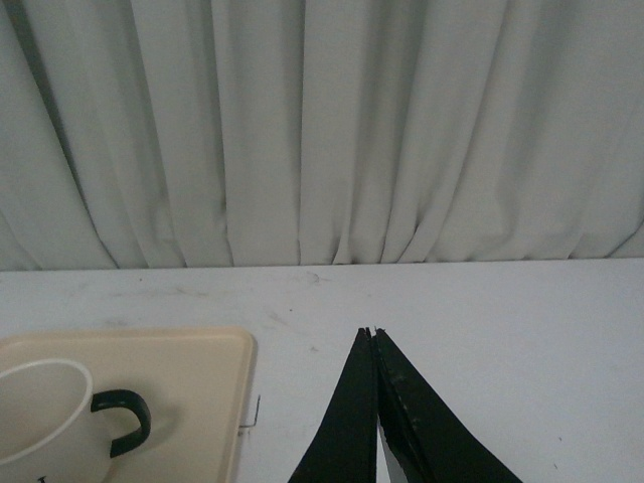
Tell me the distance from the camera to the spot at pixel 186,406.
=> Approx. 398 millimetres.
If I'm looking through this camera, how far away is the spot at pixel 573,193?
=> Approx. 557 millimetres.
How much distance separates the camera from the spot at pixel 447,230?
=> Approx. 593 millimetres.
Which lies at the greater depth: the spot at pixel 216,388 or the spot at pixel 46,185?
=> The spot at pixel 46,185.
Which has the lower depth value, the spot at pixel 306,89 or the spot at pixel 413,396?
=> The spot at pixel 413,396.
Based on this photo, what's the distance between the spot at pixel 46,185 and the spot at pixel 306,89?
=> Approx. 361 millimetres.
